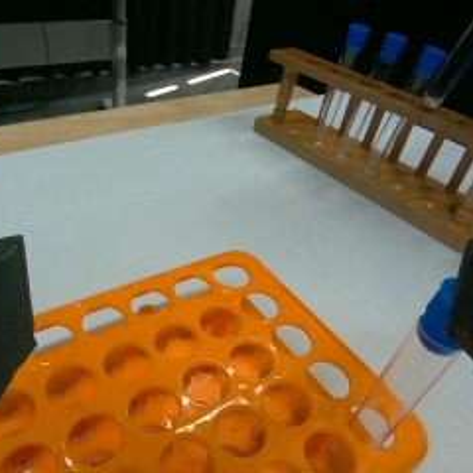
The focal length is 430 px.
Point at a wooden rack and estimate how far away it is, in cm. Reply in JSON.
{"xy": [450, 213], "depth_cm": 35.3}
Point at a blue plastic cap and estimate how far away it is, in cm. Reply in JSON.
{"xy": [395, 40], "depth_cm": 34.0}
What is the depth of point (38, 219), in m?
0.306
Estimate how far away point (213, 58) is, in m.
2.626
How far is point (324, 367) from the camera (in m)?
0.235
